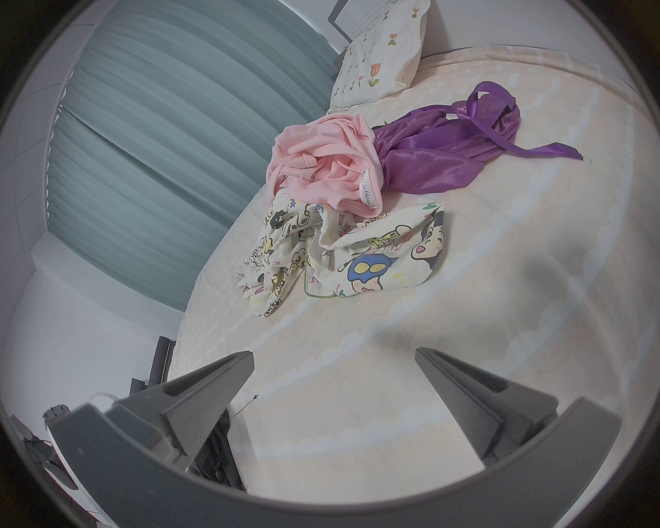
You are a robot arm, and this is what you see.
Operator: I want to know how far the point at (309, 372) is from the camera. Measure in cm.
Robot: Approx. 16.9 centimetres
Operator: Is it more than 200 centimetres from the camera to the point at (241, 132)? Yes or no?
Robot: No
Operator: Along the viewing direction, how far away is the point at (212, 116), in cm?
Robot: Approx. 88.8 centimetres
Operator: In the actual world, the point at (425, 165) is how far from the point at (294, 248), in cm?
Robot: Approx. 17.4 centimetres
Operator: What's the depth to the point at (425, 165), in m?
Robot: Approx. 0.150 metres
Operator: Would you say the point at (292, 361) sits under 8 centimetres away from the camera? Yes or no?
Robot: No
